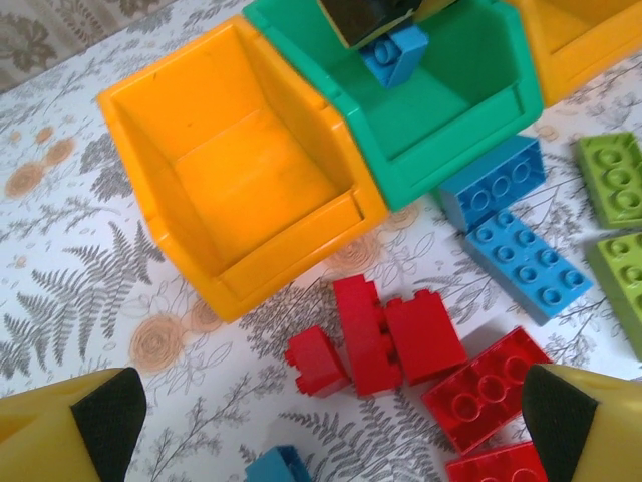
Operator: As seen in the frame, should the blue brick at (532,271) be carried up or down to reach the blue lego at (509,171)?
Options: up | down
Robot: up
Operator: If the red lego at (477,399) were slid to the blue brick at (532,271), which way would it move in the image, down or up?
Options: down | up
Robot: up
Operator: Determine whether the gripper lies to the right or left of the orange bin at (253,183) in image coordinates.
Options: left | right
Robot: right
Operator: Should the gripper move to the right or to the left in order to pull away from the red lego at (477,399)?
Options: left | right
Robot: left
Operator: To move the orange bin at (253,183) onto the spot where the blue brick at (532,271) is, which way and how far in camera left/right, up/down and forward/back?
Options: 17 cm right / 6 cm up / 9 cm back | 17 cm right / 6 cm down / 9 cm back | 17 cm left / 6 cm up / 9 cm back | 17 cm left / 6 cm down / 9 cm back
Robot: 17 cm right / 6 cm down / 9 cm back
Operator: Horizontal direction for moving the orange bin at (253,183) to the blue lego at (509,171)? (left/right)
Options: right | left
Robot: right
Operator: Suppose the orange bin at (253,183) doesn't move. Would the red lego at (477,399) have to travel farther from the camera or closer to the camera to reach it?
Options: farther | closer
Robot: farther
